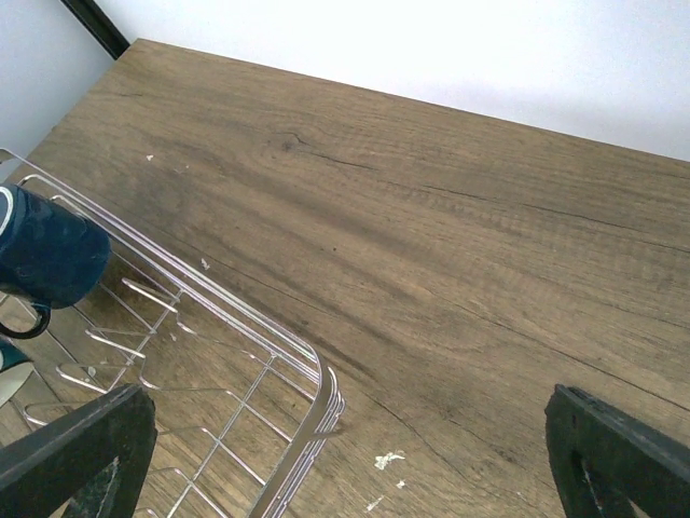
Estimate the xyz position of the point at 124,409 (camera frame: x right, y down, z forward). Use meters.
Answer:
(-0.043, 0.030, 0.082)

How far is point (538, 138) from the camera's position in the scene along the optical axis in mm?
346

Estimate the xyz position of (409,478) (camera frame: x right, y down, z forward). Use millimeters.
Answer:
(42, 139, 264)

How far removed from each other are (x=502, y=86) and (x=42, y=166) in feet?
1.863

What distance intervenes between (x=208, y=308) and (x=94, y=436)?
30.1cm

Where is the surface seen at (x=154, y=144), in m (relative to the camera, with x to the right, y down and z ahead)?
(-0.224, -0.137, 0.499)

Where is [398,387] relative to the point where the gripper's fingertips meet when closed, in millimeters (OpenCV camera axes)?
(37, 55, 196)

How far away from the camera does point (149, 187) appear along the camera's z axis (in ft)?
1.529

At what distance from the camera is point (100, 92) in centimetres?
59.0

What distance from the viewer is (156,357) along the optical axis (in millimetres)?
362

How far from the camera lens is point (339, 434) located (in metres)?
0.281

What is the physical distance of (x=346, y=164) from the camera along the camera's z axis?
0.395 metres

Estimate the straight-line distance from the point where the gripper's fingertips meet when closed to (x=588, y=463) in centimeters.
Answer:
4.8

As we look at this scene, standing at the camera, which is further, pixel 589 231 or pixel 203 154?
pixel 203 154

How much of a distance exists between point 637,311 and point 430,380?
140 mm

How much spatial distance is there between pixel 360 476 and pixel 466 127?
29.4 cm

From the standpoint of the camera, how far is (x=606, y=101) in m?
0.299

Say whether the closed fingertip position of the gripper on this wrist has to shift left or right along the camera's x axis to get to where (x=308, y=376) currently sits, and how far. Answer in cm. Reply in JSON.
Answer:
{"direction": "left", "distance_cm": 2.7}

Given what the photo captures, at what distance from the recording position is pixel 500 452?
0.839 feet

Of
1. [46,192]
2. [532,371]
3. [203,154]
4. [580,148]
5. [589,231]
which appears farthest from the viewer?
[46,192]

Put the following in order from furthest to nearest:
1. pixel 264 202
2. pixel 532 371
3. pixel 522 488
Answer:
pixel 264 202, pixel 532 371, pixel 522 488

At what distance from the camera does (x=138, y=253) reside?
0.417 metres

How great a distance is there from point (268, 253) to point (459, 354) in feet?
0.605

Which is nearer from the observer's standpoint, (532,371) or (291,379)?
(532,371)

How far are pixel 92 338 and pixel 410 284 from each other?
0.993ft

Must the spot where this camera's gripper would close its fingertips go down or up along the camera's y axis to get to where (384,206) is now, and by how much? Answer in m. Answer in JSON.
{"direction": "up", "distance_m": 0.079}
